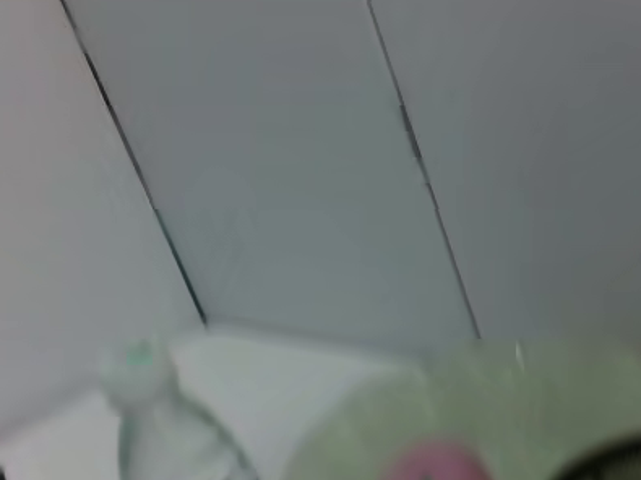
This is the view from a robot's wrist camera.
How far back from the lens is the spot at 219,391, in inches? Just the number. 33
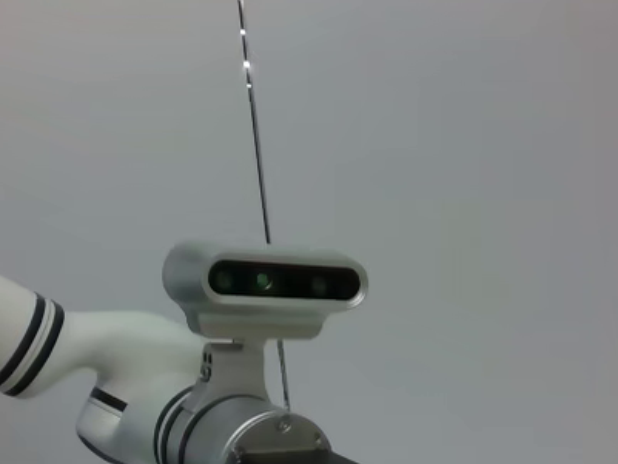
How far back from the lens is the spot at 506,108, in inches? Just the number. 34
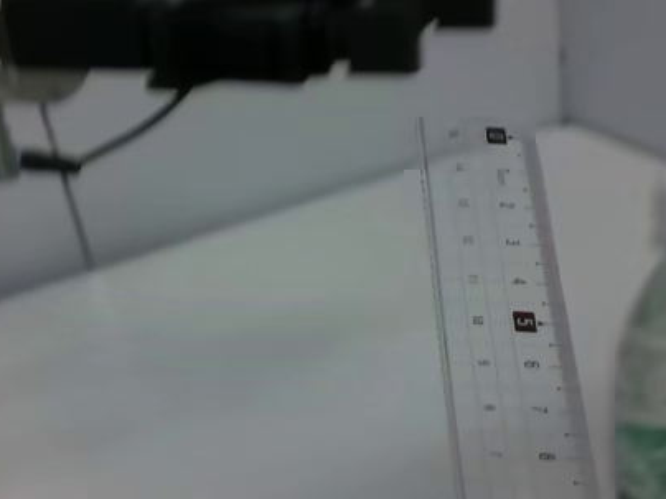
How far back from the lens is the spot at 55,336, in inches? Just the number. 25
